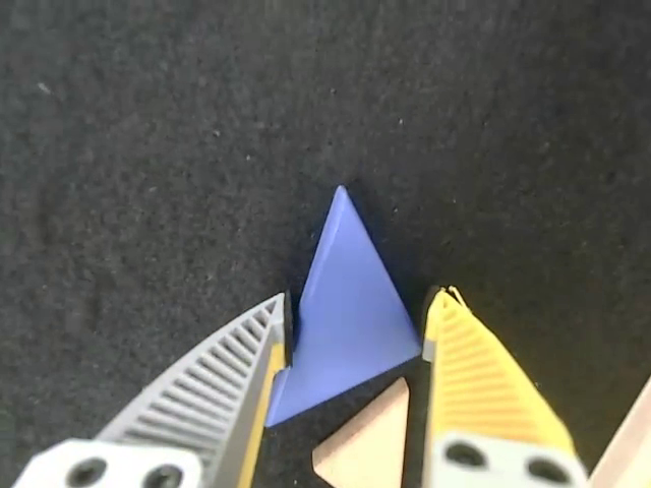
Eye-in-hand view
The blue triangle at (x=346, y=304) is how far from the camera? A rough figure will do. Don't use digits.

eleven centimetres

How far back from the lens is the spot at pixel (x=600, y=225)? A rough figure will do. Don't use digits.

eleven centimetres

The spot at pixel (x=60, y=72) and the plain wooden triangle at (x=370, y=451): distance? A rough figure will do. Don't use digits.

twelve centimetres

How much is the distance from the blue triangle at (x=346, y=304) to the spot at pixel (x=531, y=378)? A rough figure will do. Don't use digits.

six centimetres

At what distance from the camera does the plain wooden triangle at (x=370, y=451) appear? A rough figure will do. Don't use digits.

thirteen centimetres

